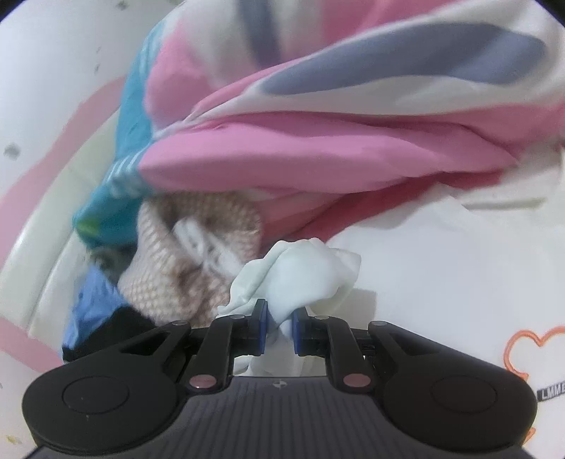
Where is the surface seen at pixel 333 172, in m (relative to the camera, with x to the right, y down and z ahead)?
(0.050, -0.065, 0.237)

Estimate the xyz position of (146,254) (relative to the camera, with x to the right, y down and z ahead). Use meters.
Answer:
(-0.167, 0.013, 0.302)

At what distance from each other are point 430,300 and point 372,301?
2.24 inches

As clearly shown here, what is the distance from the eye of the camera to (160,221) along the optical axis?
314mm

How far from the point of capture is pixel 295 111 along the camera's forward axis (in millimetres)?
209

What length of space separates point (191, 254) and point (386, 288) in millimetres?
223

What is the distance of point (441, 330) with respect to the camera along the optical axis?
0.589 ft

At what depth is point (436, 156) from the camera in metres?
0.20

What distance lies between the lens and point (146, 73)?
43.5 cm

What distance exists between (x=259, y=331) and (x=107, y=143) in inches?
47.96

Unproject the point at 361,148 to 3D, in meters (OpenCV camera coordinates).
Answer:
(0.069, -0.080, 0.208)

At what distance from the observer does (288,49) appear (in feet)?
0.63

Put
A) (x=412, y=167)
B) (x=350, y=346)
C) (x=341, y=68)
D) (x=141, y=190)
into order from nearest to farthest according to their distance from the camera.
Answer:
1. (x=350, y=346)
2. (x=341, y=68)
3. (x=412, y=167)
4. (x=141, y=190)

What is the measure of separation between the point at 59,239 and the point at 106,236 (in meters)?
0.62

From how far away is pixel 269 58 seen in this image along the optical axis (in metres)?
0.20

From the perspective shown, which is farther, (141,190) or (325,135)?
(141,190)

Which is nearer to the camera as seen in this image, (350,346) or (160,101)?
(350,346)

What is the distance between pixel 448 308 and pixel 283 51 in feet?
0.87

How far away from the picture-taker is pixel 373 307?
0.762 ft

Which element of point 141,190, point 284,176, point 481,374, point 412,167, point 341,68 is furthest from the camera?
point 141,190

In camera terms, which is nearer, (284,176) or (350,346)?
(350,346)

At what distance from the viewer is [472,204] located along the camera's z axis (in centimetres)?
21.3

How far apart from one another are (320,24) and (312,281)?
0.21 metres
